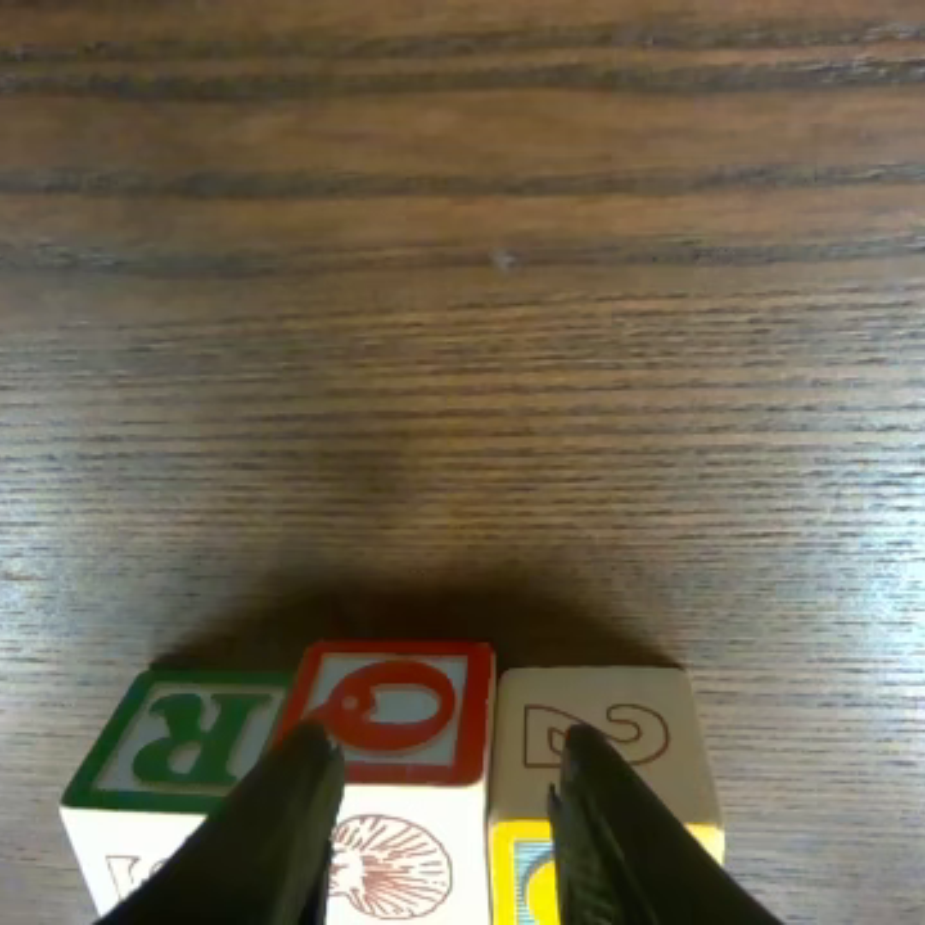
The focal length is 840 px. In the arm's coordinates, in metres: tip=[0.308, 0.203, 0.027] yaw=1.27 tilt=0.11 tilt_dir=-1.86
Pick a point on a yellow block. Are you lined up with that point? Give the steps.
Yellow block: pixel (525, 851)
Spot straight below the gripper: (465, 588)
Offset right in the picture ~ 0.010 m
Offset up in the picture ~ -0.020 m
Picture right, in the arm's axes = (cos(yaw), sin(yaw)) = (cos(1.27), sin(1.27)) = (0.296, 0.955)
Picture up, in the arm's axes = (-sin(yaw), cos(yaw)) = (-0.955, 0.296)
Move = offset right * picture right + offset up * picture up = 0.010 * (0.296, 0.955) + (-0.020) * (-0.955, 0.296) = (0.022, 0.004) m
Target = tip + move = (0.308, 0.203) + (0.022, 0.004) = (0.330, 0.207) m
Length of the move = sqrt(0.022**2 + 0.004**2) = 0.022 m
Lined up (within 0.02 m)? 0.022 >= 0.02, so no
